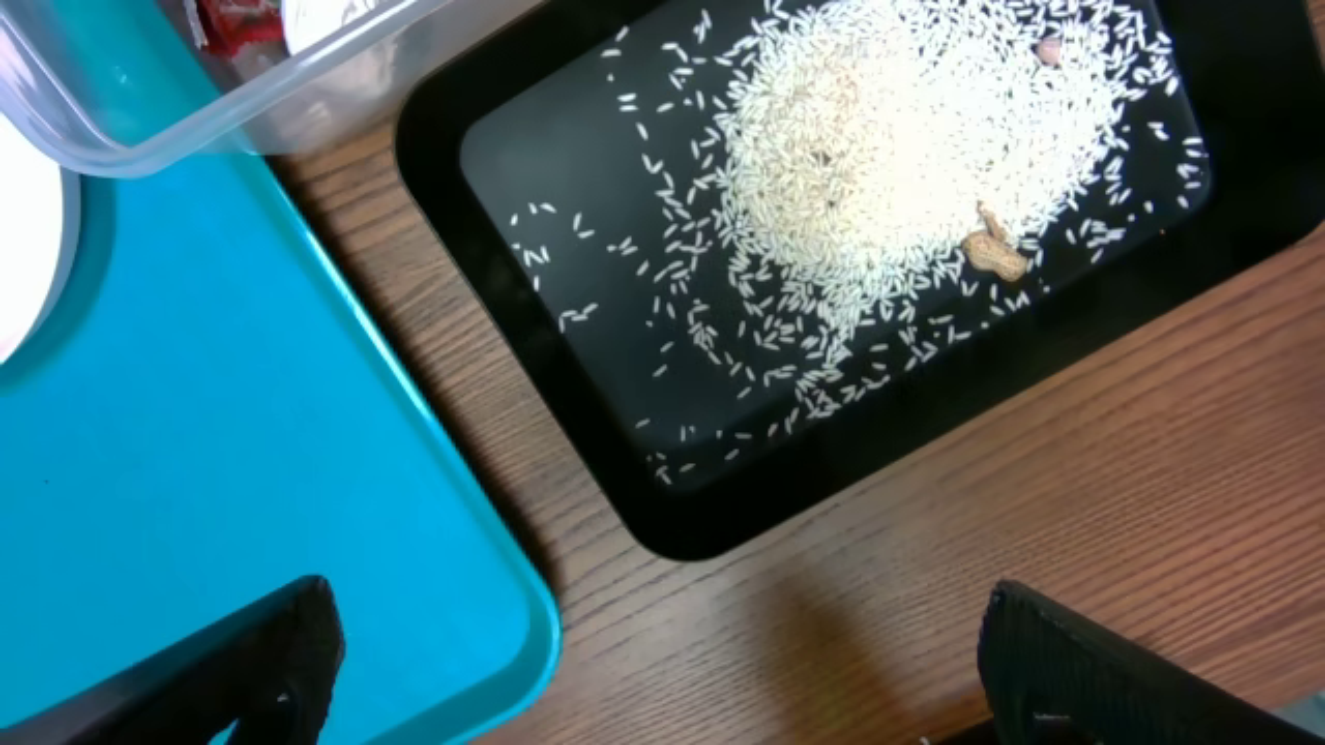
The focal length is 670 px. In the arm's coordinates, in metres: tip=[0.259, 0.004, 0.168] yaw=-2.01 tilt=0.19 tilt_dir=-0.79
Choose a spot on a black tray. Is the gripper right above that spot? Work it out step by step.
Black tray: pixel (1245, 44)
Where the gripper would land: (629, 351)
Offset right in the picture ≈ 0.209 m
Offset up in the picture ≈ 0.109 m
Picture right, in the arm's axes = (cos(yaw), sin(yaw)) = (cos(-2.01), sin(-2.01)) = (-0.425, -0.905)
Picture up, in the arm's axes = (-sin(yaw), cos(yaw)) = (0.905, -0.425)
Move = offset right × picture right + offset up × picture up = 0.209 × (-0.425, -0.905) + 0.109 × (0.905, -0.425) = (0.010, -0.235) m
Target = tip + move = (0.259, 0.004) + (0.010, -0.235) = (0.269, -0.231) m
Distance to move = √(0.010² + (-0.235)²) = 0.235 m
Lined up (within 0.02 m)? 0.235 ≥ 0.02, so no
